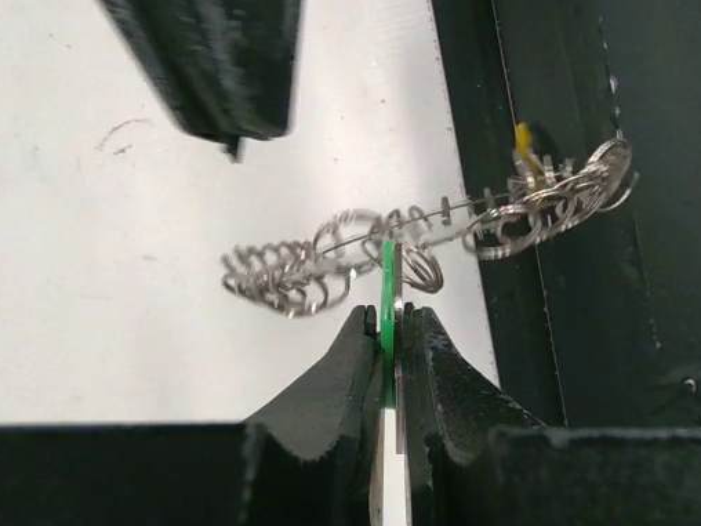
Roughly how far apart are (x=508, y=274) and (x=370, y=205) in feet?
0.328

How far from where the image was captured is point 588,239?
361 millimetres

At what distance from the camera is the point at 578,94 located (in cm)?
35.5

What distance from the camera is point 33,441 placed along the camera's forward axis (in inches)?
1.40

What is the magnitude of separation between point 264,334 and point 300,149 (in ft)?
0.420

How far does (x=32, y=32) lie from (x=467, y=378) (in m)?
0.470

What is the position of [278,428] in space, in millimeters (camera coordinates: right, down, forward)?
(-9, 21, 77)

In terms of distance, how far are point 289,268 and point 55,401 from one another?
20.9cm

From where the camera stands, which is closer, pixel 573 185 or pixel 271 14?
pixel 271 14

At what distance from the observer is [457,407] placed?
82mm

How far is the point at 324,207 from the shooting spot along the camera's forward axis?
0.402m

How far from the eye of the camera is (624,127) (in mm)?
349

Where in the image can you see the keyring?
[421, 235]

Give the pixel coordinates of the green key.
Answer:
(387,267)

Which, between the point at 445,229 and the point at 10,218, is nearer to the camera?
the point at 445,229

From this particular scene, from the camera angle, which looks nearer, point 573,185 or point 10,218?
point 573,185

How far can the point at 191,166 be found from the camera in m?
0.424

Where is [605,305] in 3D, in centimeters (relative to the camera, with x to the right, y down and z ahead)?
(15.9, 2.7, 36.1)

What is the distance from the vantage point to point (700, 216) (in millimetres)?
342
